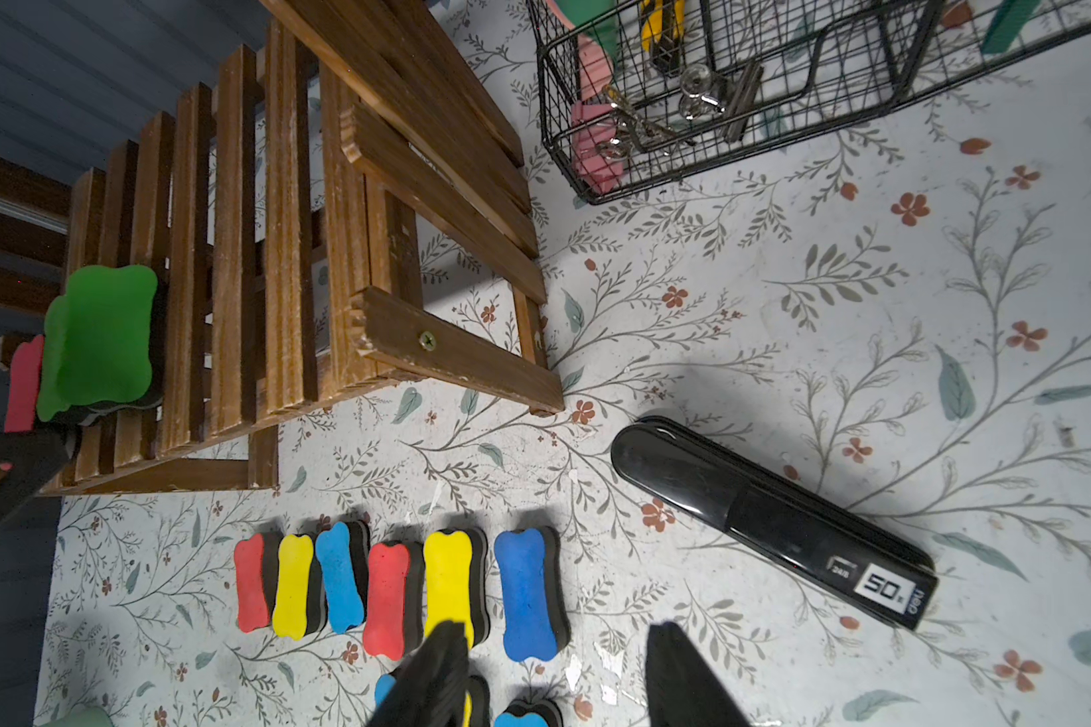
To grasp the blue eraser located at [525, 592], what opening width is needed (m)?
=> 0.037 m.
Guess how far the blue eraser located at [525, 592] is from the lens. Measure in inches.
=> 10.6 in.
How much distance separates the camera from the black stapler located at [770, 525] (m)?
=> 0.200 m.
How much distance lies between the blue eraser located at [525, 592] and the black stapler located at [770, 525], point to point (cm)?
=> 14.7 cm.
